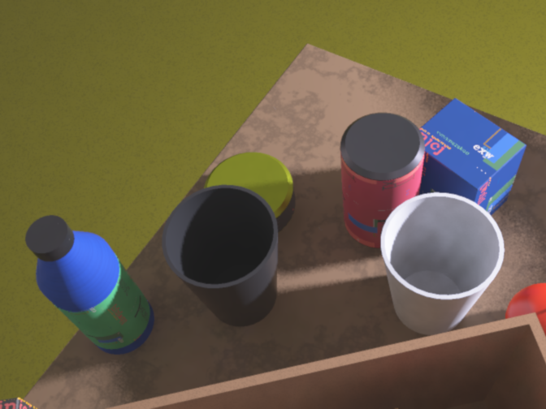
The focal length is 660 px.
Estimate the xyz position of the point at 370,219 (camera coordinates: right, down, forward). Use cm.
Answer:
(8.2, 1.3, 56.3)

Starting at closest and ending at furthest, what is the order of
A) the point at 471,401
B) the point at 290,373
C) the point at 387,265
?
1. the point at 290,373
2. the point at 387,265
3. the point at 471,401

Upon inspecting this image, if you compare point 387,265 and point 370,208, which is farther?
point 370,208

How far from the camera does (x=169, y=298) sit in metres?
0.607

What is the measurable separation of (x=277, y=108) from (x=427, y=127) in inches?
7.70

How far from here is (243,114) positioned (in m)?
1.806

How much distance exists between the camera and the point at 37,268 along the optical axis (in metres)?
0.485

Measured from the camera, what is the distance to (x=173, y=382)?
566mm

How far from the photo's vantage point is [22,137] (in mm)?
1855

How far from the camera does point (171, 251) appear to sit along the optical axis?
516 mm

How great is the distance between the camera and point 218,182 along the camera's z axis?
0.624 m

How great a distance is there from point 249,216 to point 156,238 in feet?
0.444

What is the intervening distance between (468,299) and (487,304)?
10.6 centimetres

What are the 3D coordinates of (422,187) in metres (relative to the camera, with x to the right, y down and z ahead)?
(0.134, -0.016, 0.593)

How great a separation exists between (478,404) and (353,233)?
7.01 inches

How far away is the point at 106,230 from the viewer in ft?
5.454

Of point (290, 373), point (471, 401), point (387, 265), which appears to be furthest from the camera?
point (471, 401)

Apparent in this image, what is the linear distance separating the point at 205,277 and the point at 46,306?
1108mm

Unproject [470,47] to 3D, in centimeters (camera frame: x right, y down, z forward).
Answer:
(54.6, -43.4, 183.4)

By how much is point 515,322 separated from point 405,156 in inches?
6.65

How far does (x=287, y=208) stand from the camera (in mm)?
611
